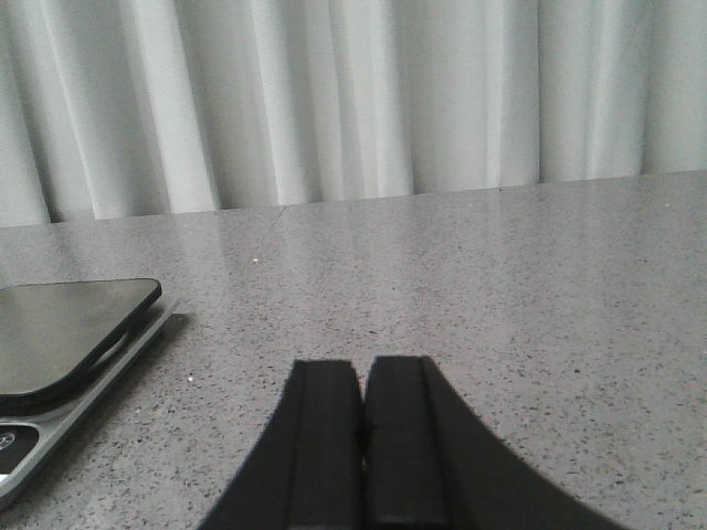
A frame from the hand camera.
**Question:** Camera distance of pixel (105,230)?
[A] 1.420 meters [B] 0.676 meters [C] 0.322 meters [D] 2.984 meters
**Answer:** B

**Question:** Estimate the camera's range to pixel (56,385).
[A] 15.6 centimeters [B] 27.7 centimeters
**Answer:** B

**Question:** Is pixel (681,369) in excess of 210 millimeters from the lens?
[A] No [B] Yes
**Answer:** B

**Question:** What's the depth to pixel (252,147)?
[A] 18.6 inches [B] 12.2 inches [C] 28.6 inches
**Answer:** C

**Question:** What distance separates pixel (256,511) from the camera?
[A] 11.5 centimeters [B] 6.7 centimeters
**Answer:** B

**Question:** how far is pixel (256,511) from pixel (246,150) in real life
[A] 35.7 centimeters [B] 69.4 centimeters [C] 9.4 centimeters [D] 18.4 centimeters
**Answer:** B

